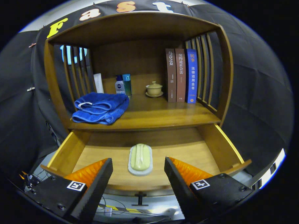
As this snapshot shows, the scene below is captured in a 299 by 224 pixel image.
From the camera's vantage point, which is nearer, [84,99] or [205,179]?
[205,179]

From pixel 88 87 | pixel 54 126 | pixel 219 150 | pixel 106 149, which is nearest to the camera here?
pixel 219 150

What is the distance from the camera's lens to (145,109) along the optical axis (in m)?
0.408

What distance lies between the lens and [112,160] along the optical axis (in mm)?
311

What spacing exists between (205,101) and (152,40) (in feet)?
1.454

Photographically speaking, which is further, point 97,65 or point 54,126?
point 54,126

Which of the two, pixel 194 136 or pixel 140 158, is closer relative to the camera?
pixel 140 158

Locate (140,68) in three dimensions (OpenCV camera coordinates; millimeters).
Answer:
(-42, -269, 539)

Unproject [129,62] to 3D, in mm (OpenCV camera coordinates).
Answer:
(-99, -309, 519)

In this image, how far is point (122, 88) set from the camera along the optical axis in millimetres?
529

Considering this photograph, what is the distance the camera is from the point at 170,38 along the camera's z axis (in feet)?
1.441

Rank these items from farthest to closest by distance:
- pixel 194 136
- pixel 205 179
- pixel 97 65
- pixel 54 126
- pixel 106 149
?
pixel 54 126 > pixel 97 65 > pixel 194 136 > pixel 106 149 > pixel 205 179

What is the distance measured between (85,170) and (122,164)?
24.1 cm

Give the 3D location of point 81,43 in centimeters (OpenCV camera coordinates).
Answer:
(-29.6, -36.9, 31.9)

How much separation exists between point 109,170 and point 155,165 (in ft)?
0.732

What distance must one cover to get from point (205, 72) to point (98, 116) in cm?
43.5

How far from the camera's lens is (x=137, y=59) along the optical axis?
0.512 metres

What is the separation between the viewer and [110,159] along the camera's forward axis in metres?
0.123

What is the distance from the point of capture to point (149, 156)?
0.943 ft

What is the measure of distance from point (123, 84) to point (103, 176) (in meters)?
0.500

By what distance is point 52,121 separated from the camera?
0.916m

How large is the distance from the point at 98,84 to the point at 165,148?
0.463m

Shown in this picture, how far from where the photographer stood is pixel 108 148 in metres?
0.360
